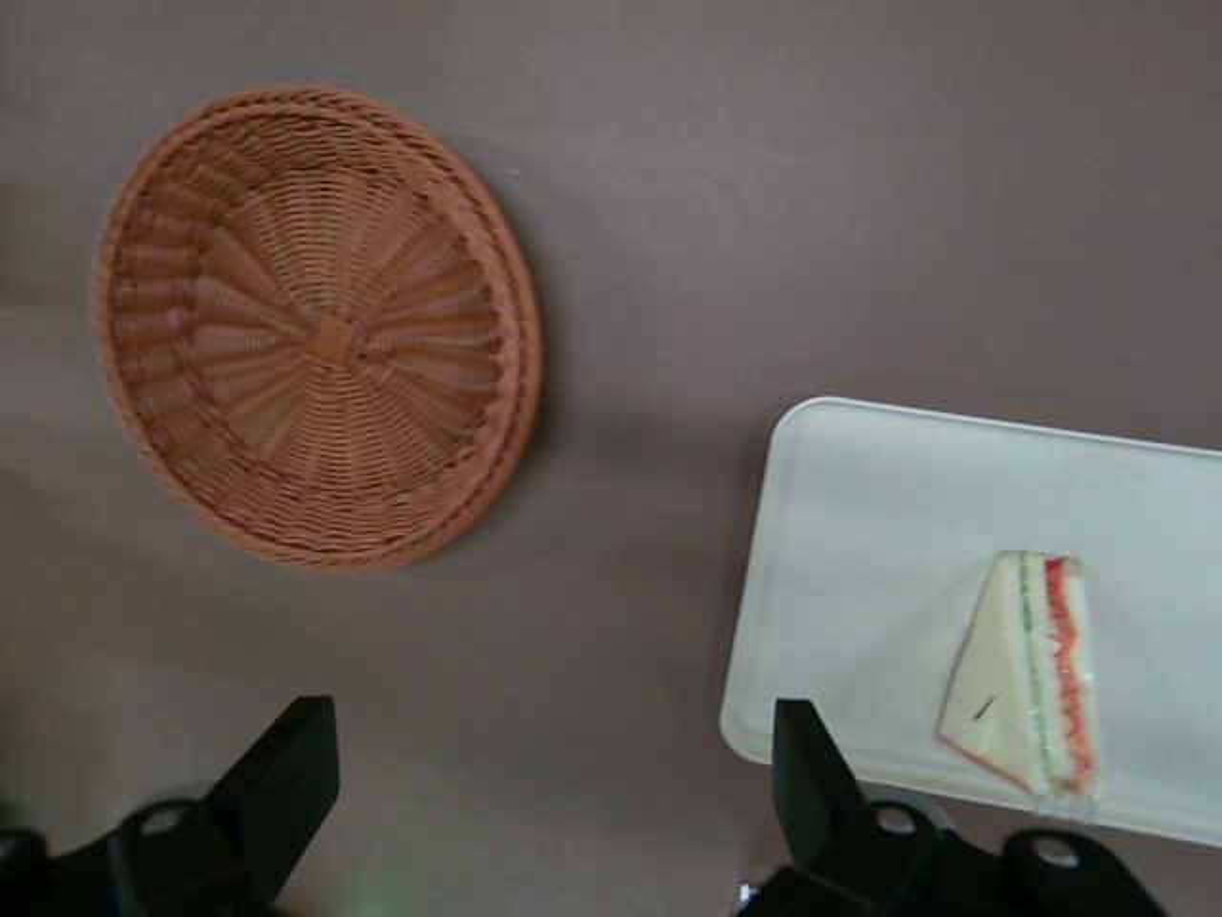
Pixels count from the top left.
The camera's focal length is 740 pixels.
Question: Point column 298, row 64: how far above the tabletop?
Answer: Its height is 0.000 metres.

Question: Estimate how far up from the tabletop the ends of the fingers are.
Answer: The tips are 0.339 metres up.

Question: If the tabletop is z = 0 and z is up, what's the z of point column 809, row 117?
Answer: It's 0.000 metres up.

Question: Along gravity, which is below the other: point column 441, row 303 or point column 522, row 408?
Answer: It's point column 441, row 303.

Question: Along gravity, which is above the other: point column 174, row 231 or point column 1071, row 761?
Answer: Point column 1071, row 761 is higher.

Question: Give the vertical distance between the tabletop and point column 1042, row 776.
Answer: It's 0.117 metres up.

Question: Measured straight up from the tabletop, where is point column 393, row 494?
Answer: Its height is 0.016 metres.

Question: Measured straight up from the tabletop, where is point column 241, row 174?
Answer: It's 0.024 metres up.

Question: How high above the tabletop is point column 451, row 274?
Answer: It's 0.015 metres up.

